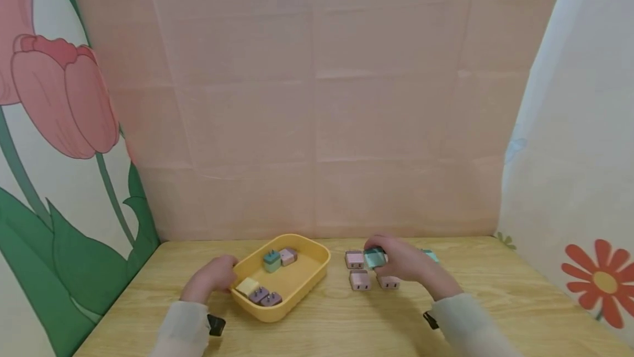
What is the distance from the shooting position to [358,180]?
2.397ft

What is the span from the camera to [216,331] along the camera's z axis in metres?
0.446

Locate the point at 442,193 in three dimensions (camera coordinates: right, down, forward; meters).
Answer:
(0.343, 0.046, 0.768)

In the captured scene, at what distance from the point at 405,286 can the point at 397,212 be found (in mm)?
233

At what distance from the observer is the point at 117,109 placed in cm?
59.9

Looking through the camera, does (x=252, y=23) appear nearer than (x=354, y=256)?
Yes

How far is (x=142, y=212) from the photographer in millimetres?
688

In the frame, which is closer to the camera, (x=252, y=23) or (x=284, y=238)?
(x=252, y=23)

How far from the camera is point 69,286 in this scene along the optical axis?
1.482 feet

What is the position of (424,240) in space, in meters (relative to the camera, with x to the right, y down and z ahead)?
(0.307, 0.199, 0.792)

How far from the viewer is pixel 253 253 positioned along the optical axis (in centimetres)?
63.0

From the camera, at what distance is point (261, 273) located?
0.648 metres

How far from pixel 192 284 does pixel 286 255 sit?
278mm

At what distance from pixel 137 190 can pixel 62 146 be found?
235 mm

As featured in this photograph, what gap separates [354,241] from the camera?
81.4 centimetres

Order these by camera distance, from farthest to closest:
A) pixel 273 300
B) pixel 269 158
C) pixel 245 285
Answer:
pixel 269 158, pixel 245 285, pixel 273 300

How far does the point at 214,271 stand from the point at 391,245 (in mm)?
341

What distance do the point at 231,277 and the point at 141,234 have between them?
1.144 feet

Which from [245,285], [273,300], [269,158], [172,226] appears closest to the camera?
[273,300]

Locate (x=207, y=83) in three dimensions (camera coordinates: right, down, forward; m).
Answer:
(-0.250, -0.240, 0.577)

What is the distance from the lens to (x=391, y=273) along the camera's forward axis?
51.8 cm

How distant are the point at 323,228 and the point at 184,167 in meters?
0.444

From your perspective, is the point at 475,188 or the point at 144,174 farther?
the point at 475,188
